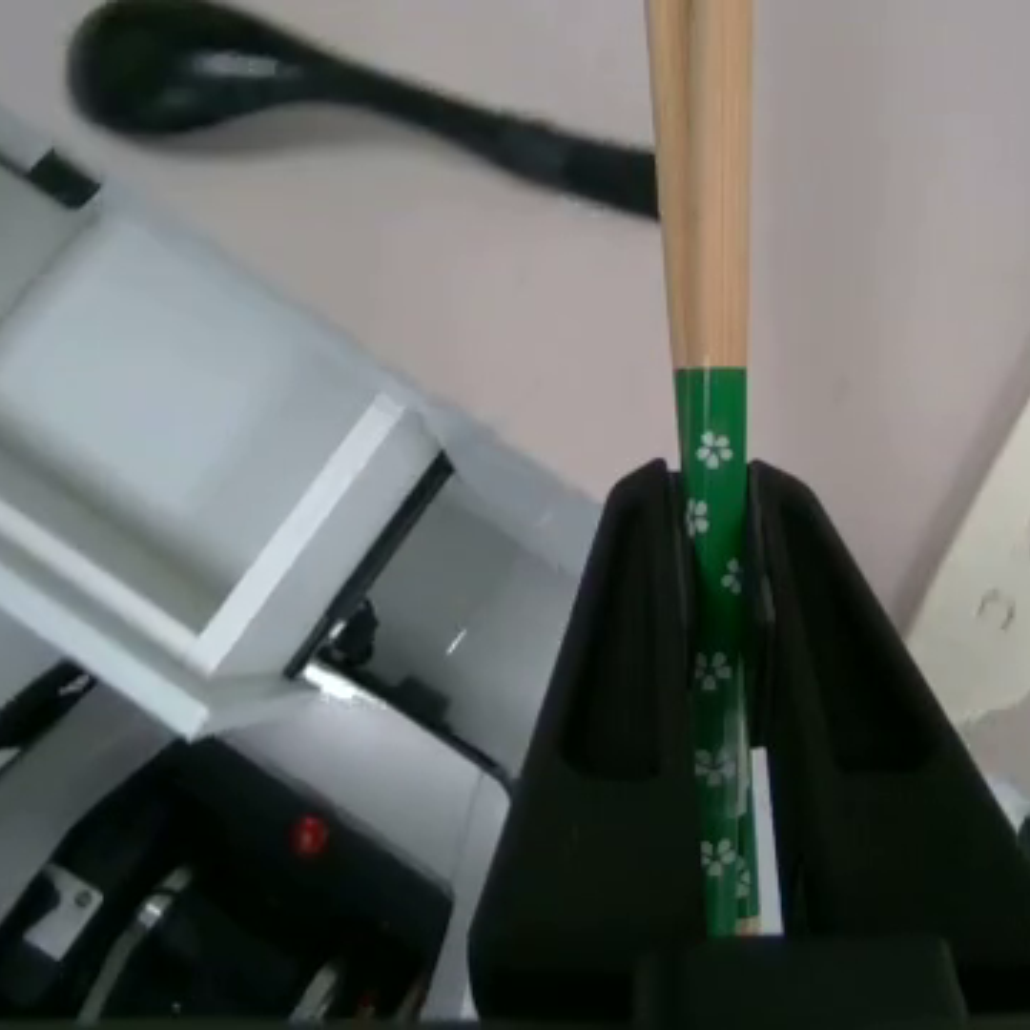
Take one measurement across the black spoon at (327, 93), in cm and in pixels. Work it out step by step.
Real size ≈ 12.5 cm
Edges: (69, 53), (564, 131)
Size in the image = √((564 − 69)² + (131 − 53)²) = 501 px
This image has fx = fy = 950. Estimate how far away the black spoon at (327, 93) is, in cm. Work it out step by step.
Depth = focal length × real size / size in the image = 950 × 12.5 / 501 = 23.7 cm
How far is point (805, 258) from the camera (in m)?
0.240
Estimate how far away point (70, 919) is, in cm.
73.0
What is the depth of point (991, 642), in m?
0.233
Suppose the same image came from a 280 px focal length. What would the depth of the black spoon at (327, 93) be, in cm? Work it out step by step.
Depth = focal length × real size / size in the image = 280 × 12.5 / 501 = 7.0 cm
